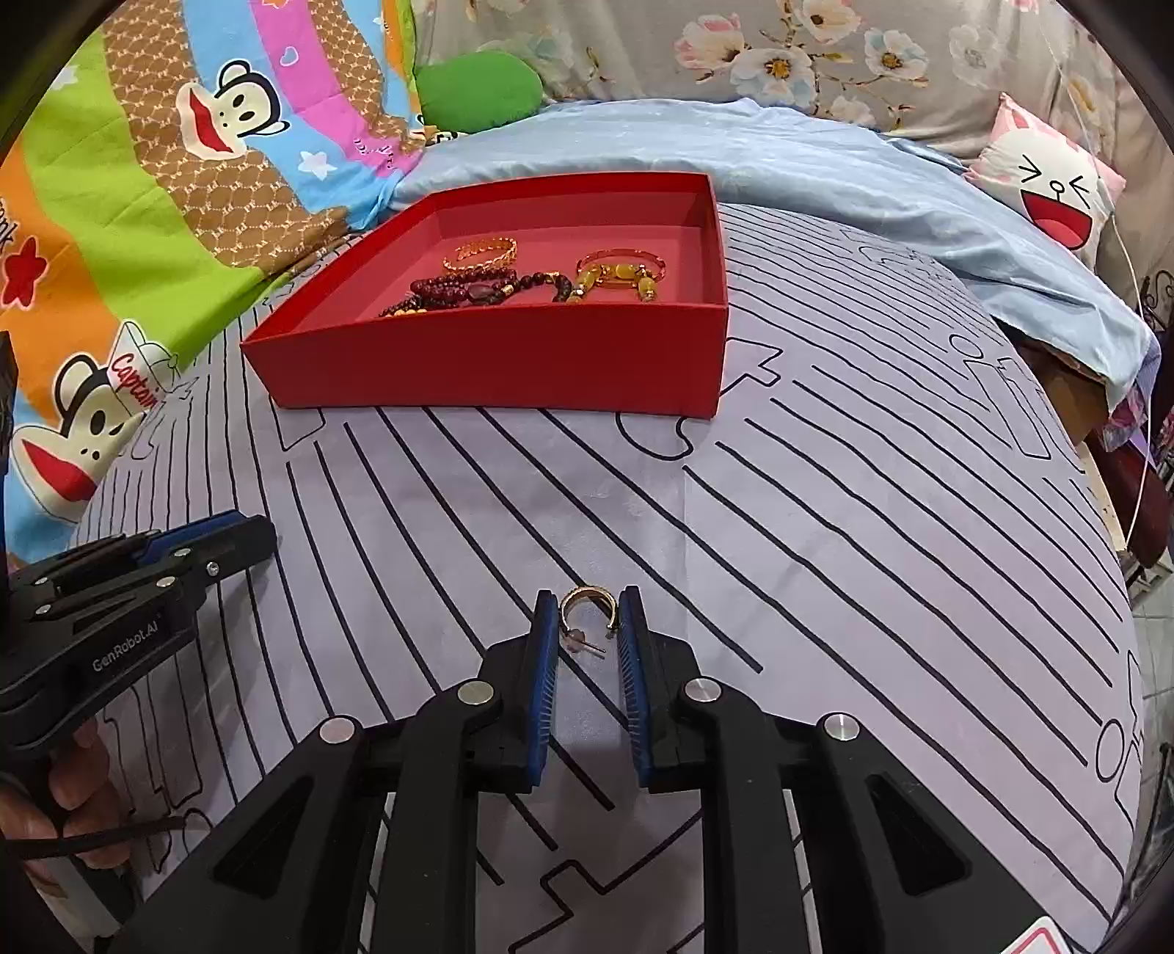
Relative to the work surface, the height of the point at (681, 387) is 17 mm.
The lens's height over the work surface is 124 mm.
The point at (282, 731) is 0 mm above the work surface.
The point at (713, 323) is 47 mm above the work surface.
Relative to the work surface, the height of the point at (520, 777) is 48 mm.
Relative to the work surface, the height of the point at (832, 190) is 17 mm.
